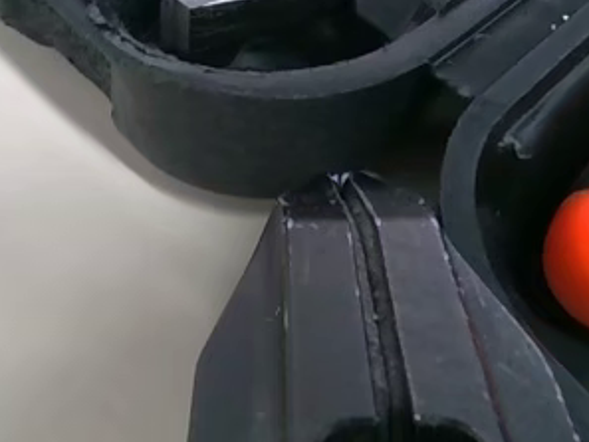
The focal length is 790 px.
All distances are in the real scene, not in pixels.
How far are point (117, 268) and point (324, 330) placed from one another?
0.170ft

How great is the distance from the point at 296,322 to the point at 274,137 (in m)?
0.04

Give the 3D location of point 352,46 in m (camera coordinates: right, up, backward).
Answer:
(0.008, 0.026, -0.115)

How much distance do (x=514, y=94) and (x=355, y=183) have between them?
0.02 metres

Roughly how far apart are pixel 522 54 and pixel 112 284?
0.204 ft

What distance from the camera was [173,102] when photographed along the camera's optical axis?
0.10m

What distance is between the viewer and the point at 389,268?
0.229 feet

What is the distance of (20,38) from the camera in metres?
0.13

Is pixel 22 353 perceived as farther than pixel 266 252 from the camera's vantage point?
Yes

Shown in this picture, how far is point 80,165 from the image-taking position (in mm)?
116

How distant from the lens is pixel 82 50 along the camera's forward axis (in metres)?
0.11

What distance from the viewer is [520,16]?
4.13 inches

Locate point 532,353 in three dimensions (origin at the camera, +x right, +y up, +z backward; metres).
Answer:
(0.020, -0.011, -0.066)

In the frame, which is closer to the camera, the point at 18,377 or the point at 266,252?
the point at 266,252

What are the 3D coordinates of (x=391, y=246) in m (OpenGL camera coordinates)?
(0.009, -0.002, -0.073)

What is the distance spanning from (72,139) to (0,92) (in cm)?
1.6

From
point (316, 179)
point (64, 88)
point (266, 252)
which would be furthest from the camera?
point (64, 88)

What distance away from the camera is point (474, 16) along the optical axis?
102 millimetres

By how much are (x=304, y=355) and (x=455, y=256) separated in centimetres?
2.1

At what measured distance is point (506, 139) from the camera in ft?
0.31

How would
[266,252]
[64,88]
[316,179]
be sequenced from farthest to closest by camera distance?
[64,88] → [316,179] → [266,252]

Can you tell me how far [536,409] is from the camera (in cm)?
6.2

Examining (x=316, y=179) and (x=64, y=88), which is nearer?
(x=316, y=179)
